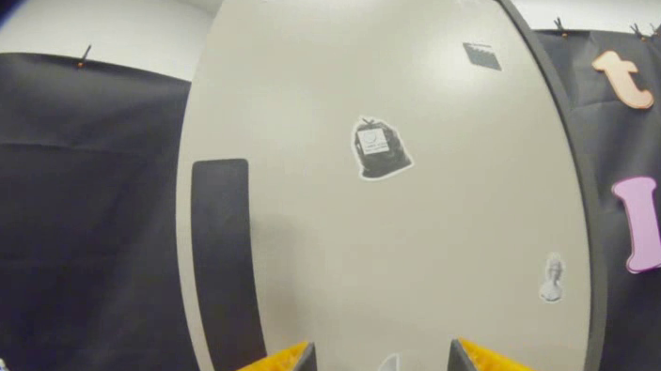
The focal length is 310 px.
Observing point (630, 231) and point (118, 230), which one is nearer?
point (630, 231)

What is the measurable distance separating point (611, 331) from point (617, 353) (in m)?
0.088

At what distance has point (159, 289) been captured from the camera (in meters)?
0.761

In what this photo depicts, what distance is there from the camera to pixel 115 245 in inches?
31.00

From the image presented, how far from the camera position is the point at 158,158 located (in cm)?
86.3

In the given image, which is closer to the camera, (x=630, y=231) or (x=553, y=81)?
(x=553, y=81)

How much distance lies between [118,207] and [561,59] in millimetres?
1492

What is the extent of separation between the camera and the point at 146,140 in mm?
835

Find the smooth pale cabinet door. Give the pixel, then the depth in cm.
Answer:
(382,241), 19.7 cm

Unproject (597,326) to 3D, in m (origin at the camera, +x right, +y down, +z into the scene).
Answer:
(0.261, 0.149, 0.179)

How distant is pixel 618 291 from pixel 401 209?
757 mm

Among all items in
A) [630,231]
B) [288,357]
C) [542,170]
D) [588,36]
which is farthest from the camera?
[588,36]

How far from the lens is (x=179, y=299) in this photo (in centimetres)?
75.3

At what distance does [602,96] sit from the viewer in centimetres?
60.2

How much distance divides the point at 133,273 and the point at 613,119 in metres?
1.539

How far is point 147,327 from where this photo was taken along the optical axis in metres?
0.708

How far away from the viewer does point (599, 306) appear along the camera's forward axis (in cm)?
18.5

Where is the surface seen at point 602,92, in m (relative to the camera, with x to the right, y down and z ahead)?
(0.792, -0.375, 0.604)
